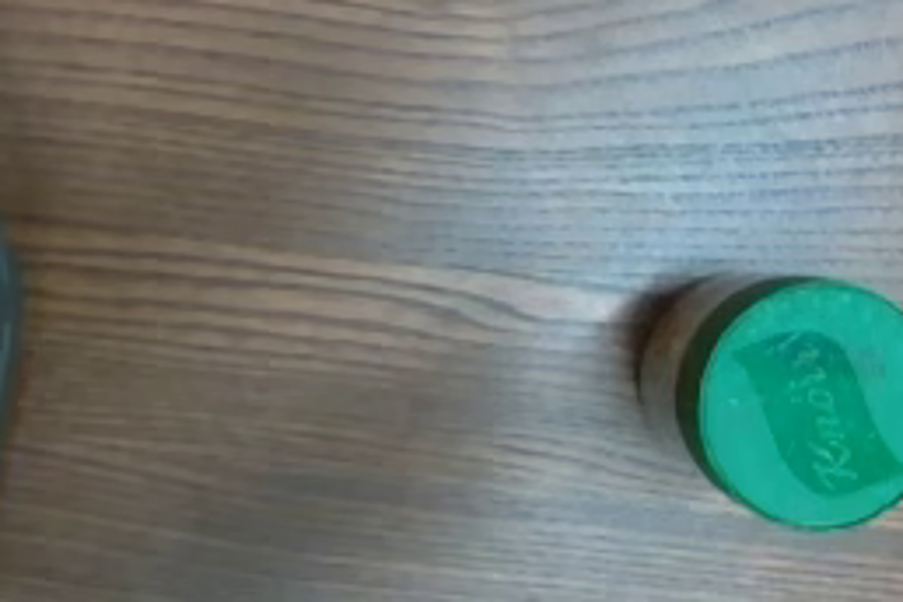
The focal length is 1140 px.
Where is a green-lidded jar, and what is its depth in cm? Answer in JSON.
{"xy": [792, 379], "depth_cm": 29.2}
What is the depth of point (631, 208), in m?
0.372
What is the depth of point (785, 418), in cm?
29.2
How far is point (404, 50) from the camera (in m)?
0.366
